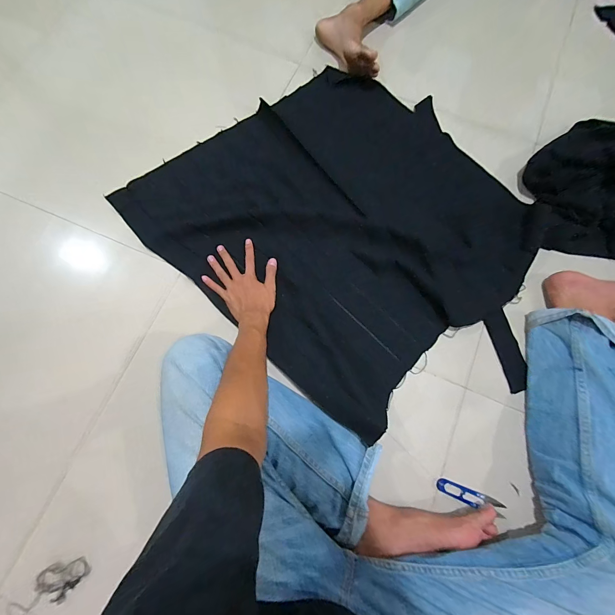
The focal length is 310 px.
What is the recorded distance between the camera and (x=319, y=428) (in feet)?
1.693

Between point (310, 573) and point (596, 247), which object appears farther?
point (596, 247)

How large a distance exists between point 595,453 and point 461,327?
26.0cm

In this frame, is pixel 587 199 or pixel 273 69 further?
pixel 273 69

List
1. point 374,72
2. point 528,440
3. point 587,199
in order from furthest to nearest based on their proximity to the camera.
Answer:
1. point 374,72
2. point 587,199
3. point 528,440

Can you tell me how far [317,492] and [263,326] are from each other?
0.268m

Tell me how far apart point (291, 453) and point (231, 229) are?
17.50 inches

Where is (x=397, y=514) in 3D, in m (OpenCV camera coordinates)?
(0.143, 0.329, 0.488)

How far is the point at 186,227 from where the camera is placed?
64.6 centimetres

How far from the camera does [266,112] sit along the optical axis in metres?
0.704

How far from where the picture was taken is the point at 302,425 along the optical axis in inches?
19.69

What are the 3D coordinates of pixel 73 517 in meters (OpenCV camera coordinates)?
(-0.406, 0.364, 0.530)

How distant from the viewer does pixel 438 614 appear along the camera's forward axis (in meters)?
0.385

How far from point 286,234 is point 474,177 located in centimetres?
42.9

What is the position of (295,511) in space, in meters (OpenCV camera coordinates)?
(-0.016, 0.281, 0.422)

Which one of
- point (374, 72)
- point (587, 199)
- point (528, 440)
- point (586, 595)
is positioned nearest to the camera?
point (586, 595)

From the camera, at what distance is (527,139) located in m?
0.734

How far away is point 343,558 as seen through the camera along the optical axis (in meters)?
0.411

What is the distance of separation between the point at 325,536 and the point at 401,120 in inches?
33.01

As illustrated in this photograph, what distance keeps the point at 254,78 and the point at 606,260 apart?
0.891 meters

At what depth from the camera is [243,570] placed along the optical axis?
22.5 cm

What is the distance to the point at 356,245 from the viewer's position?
24.88 inches

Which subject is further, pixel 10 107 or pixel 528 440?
pixel 10 107
